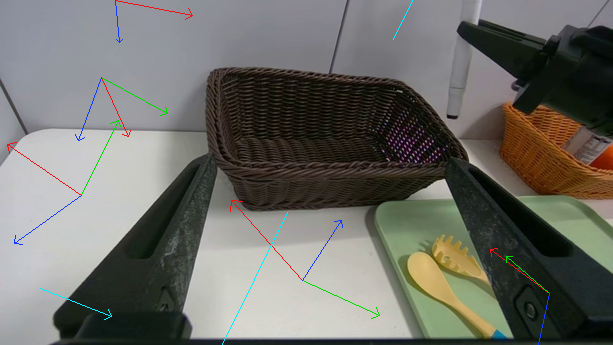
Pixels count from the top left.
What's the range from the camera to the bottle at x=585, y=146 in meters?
0.505

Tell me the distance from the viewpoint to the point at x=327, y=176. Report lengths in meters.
0.296

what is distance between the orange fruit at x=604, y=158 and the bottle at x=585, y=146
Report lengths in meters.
0.065

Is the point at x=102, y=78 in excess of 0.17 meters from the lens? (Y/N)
Y

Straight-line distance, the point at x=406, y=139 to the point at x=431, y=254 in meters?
0.168

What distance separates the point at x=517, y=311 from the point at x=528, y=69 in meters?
0.227

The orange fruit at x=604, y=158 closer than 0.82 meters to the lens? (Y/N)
Y

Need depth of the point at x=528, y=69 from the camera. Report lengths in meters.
0.237

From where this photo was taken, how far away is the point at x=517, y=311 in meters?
0.082

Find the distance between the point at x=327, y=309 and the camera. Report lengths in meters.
0.295

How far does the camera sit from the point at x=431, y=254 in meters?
0.365

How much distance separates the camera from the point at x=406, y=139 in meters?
0.450

